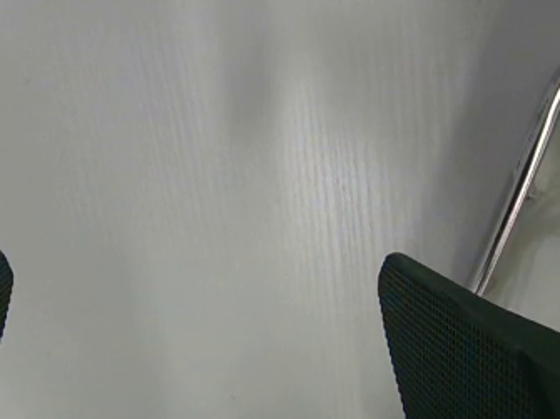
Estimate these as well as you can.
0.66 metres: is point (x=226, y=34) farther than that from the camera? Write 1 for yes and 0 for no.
0

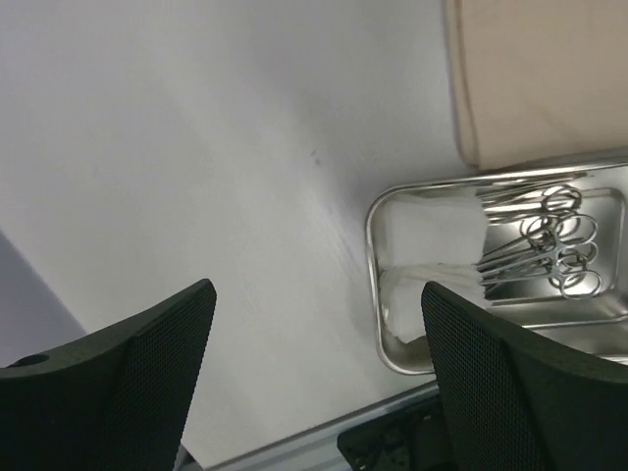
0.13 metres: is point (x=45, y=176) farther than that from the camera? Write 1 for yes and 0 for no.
1

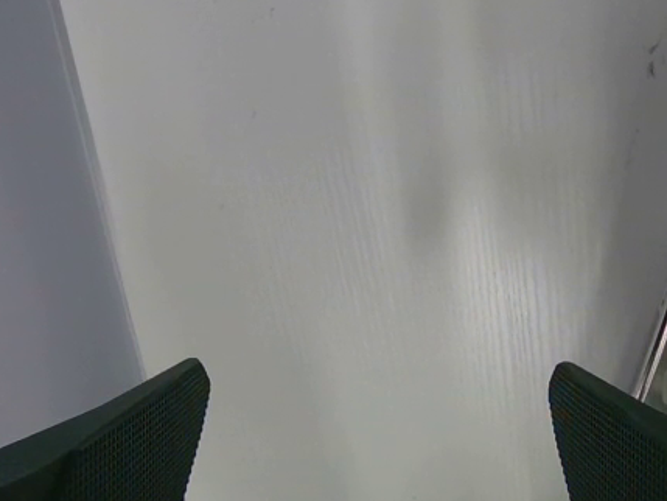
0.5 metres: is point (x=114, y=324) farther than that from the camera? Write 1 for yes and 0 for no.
0

